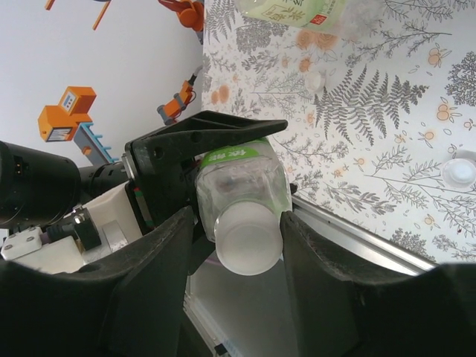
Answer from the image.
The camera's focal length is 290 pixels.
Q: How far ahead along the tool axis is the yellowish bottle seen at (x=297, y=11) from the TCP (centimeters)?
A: 22.6cm
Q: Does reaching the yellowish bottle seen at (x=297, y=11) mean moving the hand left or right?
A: right
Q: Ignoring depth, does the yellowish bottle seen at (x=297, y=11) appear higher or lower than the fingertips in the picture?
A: higher
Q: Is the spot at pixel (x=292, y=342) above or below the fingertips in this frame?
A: below
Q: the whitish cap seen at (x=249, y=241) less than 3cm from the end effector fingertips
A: yes
